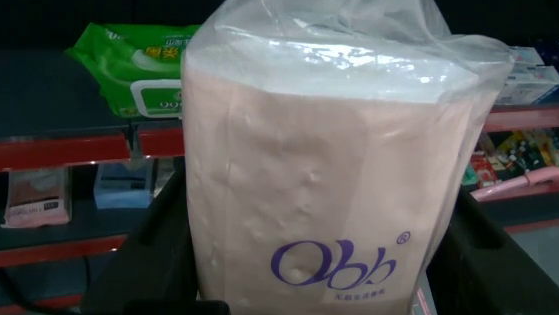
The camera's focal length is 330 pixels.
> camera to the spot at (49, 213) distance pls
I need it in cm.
70.0 centimeters
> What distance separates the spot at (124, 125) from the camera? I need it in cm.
40.5 centimeters
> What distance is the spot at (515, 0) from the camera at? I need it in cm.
75.1 centimeters
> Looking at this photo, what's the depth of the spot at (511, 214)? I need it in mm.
1156 millimeters
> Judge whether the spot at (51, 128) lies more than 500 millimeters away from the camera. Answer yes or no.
no
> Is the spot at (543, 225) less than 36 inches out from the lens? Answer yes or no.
no
